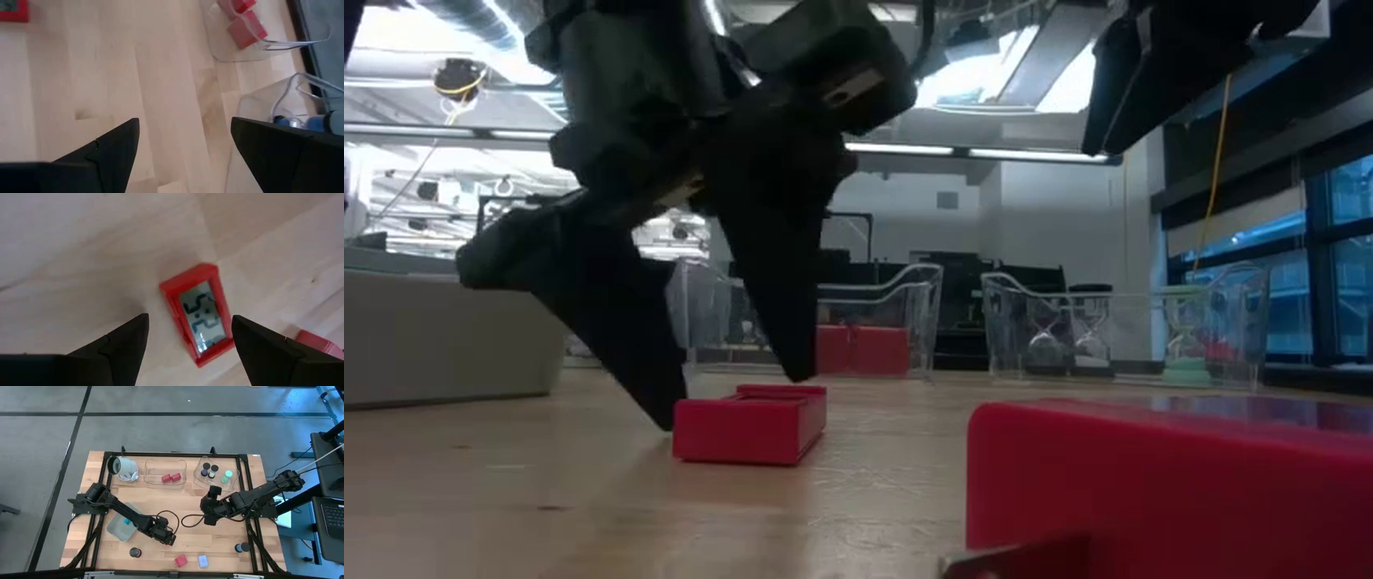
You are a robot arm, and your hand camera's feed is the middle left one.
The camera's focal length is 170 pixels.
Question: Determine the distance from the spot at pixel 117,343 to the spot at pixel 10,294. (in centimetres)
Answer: My estimate is 6.5cm.

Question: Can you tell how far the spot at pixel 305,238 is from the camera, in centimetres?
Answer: It's roughly 14.7cm from the lens.

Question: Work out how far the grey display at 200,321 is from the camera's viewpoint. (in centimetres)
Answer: I'd say 11.4cm.

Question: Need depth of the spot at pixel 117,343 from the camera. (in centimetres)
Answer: The camera is 6.7cm from the spot at pixel 117,343.

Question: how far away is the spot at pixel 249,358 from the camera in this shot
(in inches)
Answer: About 3.4in from the camera.

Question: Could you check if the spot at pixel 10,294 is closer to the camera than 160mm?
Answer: Yes.

